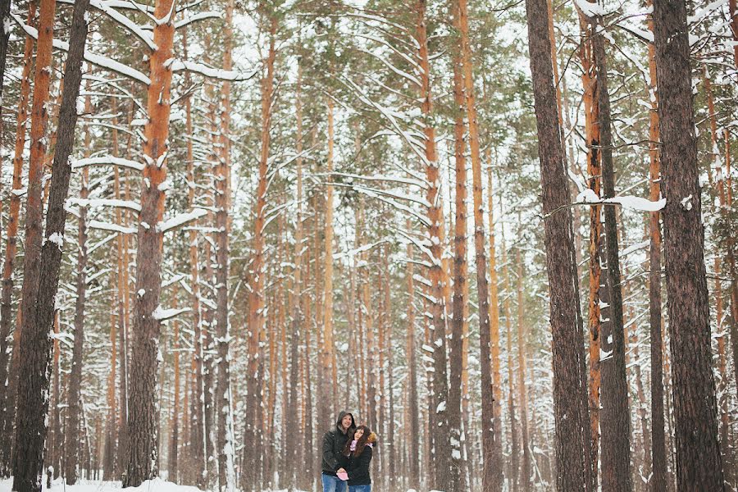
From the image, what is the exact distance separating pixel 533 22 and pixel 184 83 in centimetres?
865

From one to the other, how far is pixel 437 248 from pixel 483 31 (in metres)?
4.33

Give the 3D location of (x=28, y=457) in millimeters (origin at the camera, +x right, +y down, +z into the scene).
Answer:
(-3996, 2476, 7062)

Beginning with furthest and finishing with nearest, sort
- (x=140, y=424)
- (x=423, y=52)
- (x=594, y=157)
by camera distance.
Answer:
1. (x=423, y=52)
2. (x=594, y=157)
3. (x=140, y=424)

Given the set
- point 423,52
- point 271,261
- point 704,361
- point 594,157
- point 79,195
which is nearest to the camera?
point 704,361

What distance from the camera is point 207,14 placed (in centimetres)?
934

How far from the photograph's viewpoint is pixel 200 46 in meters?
15.7

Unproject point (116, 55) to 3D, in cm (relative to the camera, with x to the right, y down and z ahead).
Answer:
(-587, -443, 1401)

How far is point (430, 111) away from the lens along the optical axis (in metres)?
11.9

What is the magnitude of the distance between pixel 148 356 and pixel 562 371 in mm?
5626

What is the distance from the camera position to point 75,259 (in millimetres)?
20953

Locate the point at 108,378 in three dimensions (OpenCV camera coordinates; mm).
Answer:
(-12659, 6439, 29281)

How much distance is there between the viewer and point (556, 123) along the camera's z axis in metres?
7.02

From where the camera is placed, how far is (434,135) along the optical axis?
12.1m

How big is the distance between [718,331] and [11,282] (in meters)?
16.4

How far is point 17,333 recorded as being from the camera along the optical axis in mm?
12992

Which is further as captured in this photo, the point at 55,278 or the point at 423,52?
the point at 423,52

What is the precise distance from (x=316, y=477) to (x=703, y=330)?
19.3 meters

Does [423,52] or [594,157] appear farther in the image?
[423,52]

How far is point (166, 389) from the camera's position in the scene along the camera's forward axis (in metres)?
48.6

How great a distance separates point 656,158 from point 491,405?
5876mm

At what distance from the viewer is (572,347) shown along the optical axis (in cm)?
656

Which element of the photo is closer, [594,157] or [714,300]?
[594,157]
